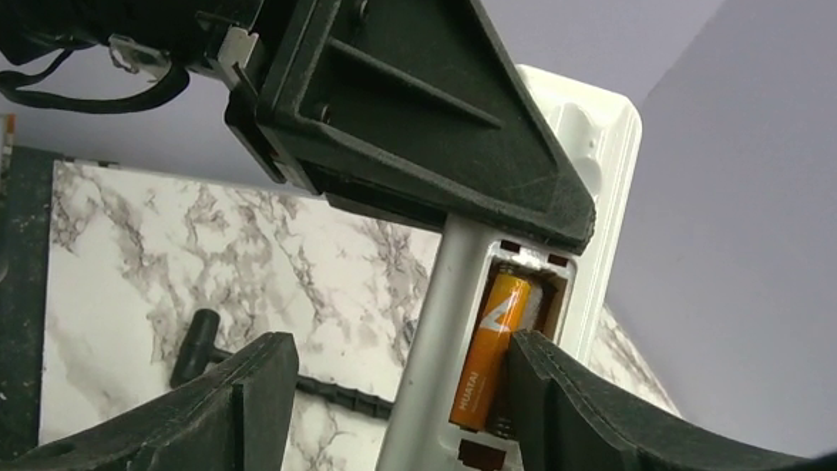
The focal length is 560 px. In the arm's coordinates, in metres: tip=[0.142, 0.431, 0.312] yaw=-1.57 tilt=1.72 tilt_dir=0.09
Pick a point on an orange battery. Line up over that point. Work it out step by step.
Orange battery: at (510, 290)
Spot straight below the gripper: (400, 346)
Error right in the image: about 0.021 m
Error up in the image: about 0.011 m
Image right, in the arm's axes = (cos(yaw), sin(yaw)) = (cos(-1.57), sin(-1.57)) = (0.001, -1.000)
Image up, in the arm's axes = (-sin(yaw), cos(yaw)) = (1.000, 0.001)
Move = error right * image right + error up * image up = 0.021 * (0.001, -1.000) + 0.011 * (1.000, 0.001) = (0.011, -0.021) m
Target = tip + move = (0.142, 0.431) + (0.011, -0.021) = (0.153, 0.410) m
Length of the move = sqrt(0.011^2 + (-0.021)^2) = 0.024 m
Lined up before moving (within 0.02 m)? 0.024 >= 0.02, so no
